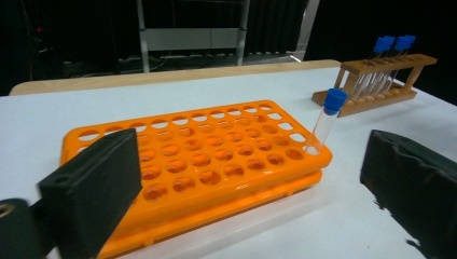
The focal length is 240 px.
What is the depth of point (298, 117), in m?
0.387
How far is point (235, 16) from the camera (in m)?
2.171
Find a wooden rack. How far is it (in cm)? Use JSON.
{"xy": [400, 93], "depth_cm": 47.9}
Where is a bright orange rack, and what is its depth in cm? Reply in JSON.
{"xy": [225, 161], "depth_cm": 21.5}
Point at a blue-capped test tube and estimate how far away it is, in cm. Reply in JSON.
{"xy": [336, 95], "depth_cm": 19.8}
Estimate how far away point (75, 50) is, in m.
1.639
